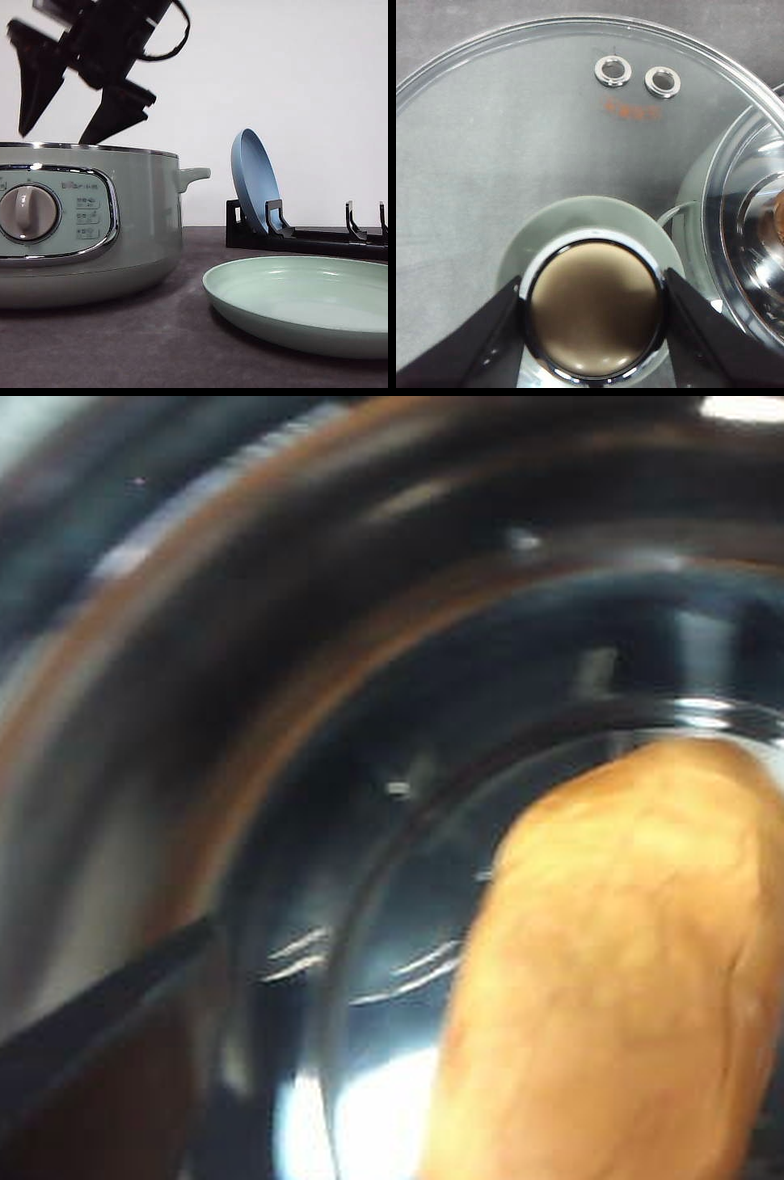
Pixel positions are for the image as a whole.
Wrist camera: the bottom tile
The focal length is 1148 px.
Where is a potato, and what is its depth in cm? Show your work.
Position in the image: (627, 1000)
Edge pixels: (457, 975), (773, 1066)
Size in the image = sqrt((773 - 457)^2 + (1066 - 975)^2) = 329 px
Actual size ≈ 4.6 cm
Depth = focal length * actual size / size in the image = 1148 * 4.6 / 329 = 16.1 cm
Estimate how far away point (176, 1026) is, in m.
0.108
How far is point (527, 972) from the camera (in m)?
0.159
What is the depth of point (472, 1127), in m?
0.158
